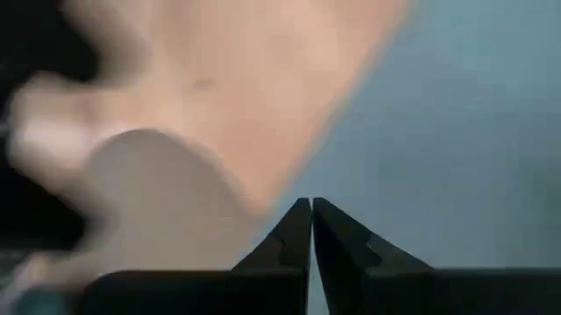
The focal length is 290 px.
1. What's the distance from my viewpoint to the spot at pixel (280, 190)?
approximately 17.0 centimeters
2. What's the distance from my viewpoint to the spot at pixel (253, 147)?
approximately 18.6 centimeters
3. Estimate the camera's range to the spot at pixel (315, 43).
approximately 16.6 centimeters
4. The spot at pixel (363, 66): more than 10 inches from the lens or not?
no
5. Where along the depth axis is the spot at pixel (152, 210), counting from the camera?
approximately 24.6 centimeters
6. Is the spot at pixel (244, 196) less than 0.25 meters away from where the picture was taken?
yes
